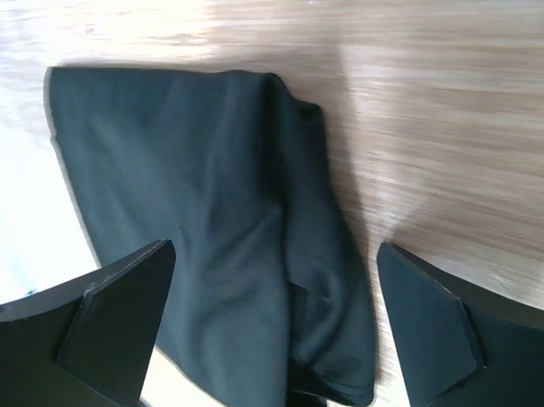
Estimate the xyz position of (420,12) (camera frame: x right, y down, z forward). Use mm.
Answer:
(45, -58, 107)

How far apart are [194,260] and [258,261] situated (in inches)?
1.64

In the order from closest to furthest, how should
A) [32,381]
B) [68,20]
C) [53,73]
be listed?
[32,381] → [68,20] → [53,73]

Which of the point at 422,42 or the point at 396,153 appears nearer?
the point at 422,42

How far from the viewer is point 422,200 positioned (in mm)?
132

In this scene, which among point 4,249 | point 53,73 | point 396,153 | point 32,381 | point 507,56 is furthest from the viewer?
point 4,249

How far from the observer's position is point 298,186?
0.150m

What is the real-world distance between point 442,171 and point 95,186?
0.232m

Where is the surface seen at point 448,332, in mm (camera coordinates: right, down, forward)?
(43, 31, 85)

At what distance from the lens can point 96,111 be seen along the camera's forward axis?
0.219 metres

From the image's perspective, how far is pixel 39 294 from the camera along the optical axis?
0.083 m

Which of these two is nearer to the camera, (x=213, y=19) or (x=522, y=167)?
(x=522, y=167)

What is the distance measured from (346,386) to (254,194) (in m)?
0.115

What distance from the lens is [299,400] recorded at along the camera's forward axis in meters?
0.212

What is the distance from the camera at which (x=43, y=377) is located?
69 mm

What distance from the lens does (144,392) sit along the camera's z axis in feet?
1.734

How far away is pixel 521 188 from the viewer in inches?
4.32

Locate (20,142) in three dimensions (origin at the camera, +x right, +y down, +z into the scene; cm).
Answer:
(-26.3, -6.4, 38.0)

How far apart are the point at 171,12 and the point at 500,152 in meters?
0.152

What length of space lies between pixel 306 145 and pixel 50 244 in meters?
0.471

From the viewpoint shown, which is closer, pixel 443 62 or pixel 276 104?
pixel 443 62

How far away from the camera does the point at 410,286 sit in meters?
0.110

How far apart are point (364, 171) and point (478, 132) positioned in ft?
0.140
